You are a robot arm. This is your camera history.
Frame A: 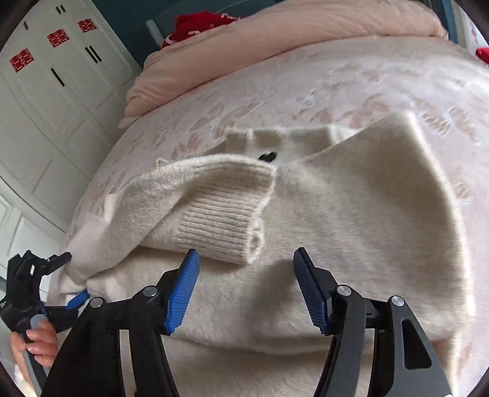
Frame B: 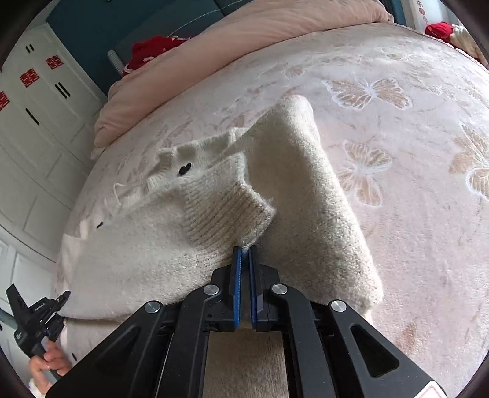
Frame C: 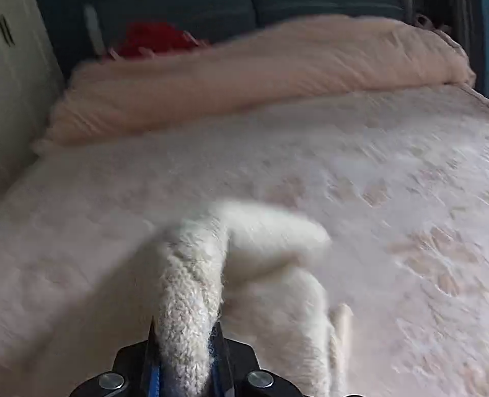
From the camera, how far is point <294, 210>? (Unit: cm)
49.1 cm
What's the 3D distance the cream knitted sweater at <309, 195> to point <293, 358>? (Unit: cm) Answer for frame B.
8.4 cm
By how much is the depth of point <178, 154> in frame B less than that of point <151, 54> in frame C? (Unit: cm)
98.9 cm
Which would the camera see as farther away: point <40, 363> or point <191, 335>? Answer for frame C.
Point <40, 363>
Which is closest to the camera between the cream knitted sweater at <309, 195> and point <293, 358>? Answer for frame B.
Point <293, 358>
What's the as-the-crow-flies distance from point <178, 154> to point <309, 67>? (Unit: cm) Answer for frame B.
28.5 cm
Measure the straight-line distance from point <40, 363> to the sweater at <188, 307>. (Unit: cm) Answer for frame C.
33.0 cm
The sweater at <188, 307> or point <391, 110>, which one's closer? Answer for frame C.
The sweater at <188, 307>
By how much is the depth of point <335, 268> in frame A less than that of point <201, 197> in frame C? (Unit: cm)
45.6 cm
